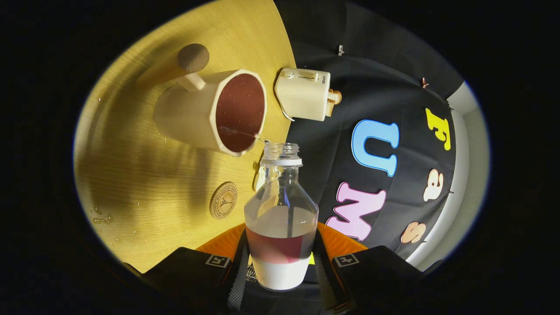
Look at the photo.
* **the cup located at <210, 111> z distance from camera:** 7.5 cm
* **measured depth of the coaster located at <224, 200>:** 25.1 cm
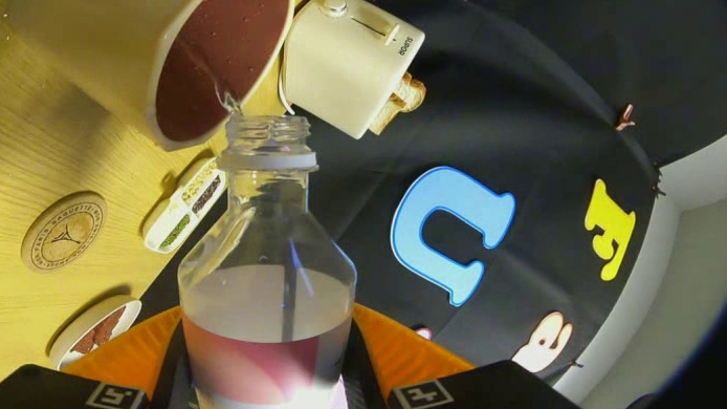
* **the stamped emblem located at <64, 231> z distance from camera:** 18.1 cm
* **measured depth of the point at <281, 287>:** 9.6 cm
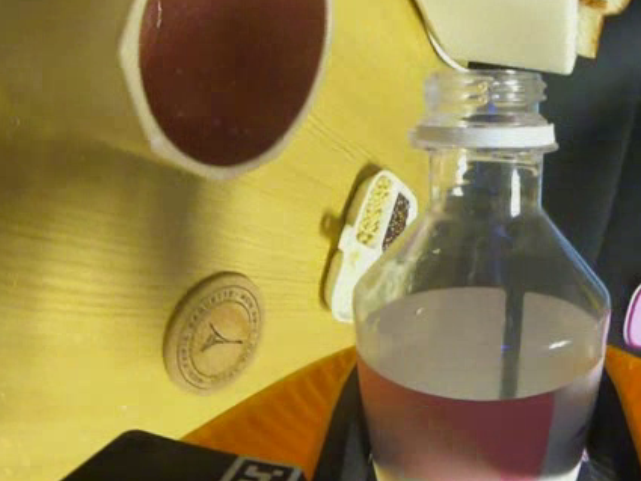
* **the point at <371, 15> z distance from camera:** 37.8 cm
* **measured depth of the point at <509, 245>:** 9.7 cm
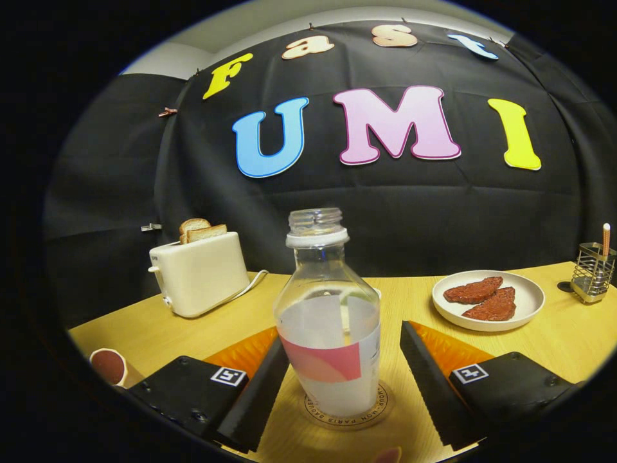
* **the white toaster located at <200, 274> z distance from camera:** 38.4 cm
* **measured depth of the point at <315, 265>:** 10.5 cm
